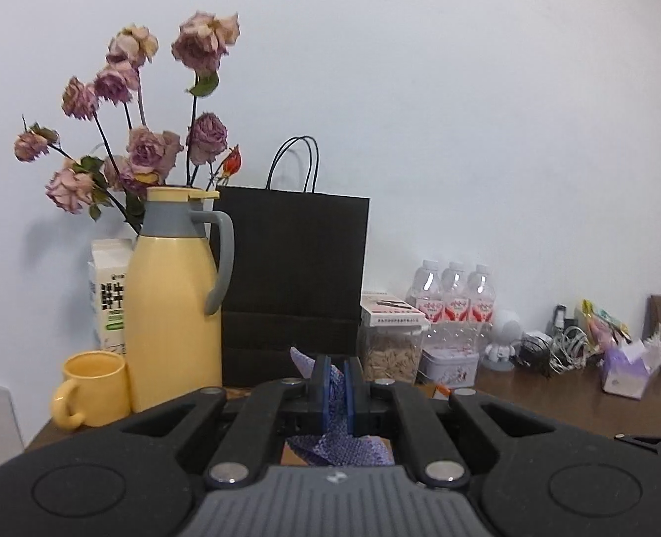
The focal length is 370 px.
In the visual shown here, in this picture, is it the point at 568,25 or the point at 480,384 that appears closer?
the point at 480,384

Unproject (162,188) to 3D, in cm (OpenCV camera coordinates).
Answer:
(-20.9, -10.0, 41.7)

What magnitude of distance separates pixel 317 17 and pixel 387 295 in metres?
0.589

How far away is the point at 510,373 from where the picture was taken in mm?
715

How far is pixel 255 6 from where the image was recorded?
23.93 inches

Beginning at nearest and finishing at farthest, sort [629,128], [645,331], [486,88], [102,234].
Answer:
[102,234]
[486,88]
[629,128]
[645,331]

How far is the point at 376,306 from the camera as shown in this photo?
0.607m

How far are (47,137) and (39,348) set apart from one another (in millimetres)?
472

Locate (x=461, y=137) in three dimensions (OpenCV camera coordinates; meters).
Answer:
(0.277, -0.280, 0.716)

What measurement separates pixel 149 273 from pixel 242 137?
348 millimetres

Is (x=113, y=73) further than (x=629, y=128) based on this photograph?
No

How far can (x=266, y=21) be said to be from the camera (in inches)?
24.30

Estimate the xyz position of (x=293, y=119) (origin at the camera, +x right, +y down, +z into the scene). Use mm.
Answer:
(-70, -282, 657)

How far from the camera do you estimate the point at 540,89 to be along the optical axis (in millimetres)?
732

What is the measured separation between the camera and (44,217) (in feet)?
1.952

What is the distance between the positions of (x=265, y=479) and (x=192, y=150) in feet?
1.624

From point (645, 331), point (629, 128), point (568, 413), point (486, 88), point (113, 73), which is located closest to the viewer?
point (113, 73)

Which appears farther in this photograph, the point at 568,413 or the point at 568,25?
the point at 568,25

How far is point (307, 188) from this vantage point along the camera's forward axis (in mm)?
679

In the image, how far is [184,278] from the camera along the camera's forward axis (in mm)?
423

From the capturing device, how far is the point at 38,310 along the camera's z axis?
613 millimetres

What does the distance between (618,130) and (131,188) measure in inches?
48.04

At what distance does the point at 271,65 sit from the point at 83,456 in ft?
2.380
